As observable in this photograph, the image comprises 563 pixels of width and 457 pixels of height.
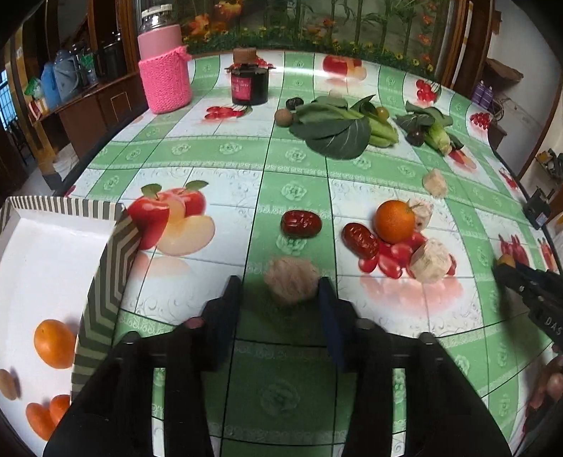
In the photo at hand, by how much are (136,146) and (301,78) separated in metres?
0.324

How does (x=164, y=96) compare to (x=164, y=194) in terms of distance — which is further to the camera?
(x=164, y=96)

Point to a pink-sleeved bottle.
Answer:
(164, 69)

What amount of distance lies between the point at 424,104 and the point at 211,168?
46.7 centimetres

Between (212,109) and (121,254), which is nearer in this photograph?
(121,254)

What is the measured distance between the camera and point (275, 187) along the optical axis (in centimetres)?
18.1

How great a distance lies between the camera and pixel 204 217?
0.519 feet

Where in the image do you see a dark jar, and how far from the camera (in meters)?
[250,85], 0.262 meters

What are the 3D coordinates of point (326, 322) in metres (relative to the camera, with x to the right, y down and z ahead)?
(0.021, 0.043, 0.094)

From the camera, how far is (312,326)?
0.115 meters

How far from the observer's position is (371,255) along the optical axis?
0.138 meters

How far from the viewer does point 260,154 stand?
0.684 feet

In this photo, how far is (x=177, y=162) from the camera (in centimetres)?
19.8

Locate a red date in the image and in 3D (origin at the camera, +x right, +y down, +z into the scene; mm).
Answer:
(301, 223), at (13, -3, 140)

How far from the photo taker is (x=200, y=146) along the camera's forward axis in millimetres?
216

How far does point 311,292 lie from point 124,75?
1.388m

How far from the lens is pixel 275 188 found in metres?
0.179

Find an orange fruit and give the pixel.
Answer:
(54, 343)

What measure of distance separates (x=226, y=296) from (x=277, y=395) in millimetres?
60

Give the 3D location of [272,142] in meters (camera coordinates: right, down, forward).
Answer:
(-0.009, -0.093, 0.224)

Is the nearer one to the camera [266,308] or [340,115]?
[266,308]
